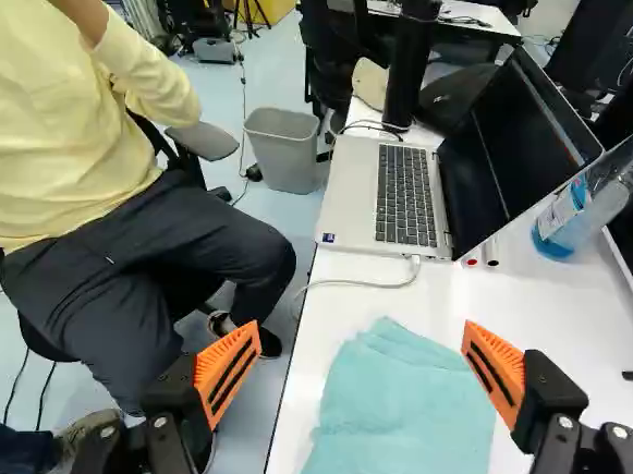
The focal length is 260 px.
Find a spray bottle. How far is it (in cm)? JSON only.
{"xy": [582, 211], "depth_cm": 37.8}
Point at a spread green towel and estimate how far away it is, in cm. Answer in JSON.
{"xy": [397, 436], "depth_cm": 26.1}
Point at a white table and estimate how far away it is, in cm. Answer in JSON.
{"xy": [542, 337], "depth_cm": 37.0}
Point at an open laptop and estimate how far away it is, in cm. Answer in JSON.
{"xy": [408, 194], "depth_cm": 48.9}
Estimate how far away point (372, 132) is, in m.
0.595
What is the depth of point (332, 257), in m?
0.409
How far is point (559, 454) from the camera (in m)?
0.091
